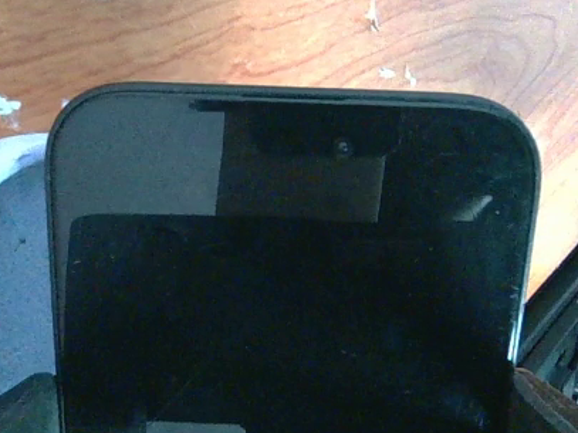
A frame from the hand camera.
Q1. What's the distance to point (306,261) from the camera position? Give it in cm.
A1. Roughly 8.1 cm

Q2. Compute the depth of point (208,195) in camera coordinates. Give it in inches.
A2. Roughly 3.1 in

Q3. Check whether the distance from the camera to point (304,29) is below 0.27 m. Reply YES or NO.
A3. YES

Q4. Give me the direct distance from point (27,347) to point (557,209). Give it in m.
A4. Roughly 0.276 m

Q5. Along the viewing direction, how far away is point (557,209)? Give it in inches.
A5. Roughly 11.7 in

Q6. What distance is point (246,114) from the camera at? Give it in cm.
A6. Roughly 7.7 cm

